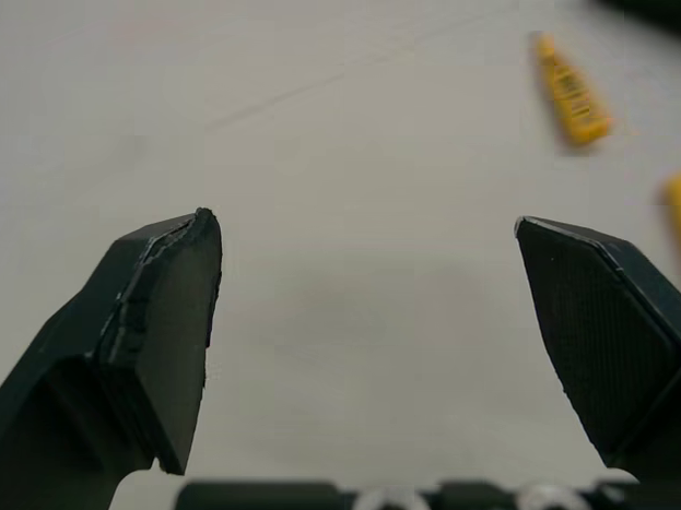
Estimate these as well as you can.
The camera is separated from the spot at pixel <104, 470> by 60 mm.
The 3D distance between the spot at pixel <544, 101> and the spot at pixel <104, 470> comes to 239 mm.
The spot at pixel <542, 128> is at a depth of 210 mm.
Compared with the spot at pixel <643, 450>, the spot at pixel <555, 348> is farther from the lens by 20 mm.
